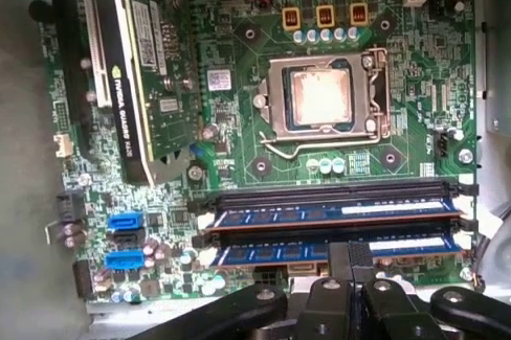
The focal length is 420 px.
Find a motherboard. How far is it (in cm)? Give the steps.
Pixel: (250, 46)
Edge pixels: (51, 97), (473, 93)
Size in the image = √((473 - 51)² + (97 - 93)²) = 422 px
Actual size ≈ 24.3 cm
Depth = focal length · actual size / size in the image = 420 · 24.3 / 422 = 24.2 cm
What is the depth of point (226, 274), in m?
0.252
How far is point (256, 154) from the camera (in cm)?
24.1
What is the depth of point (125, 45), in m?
0.163
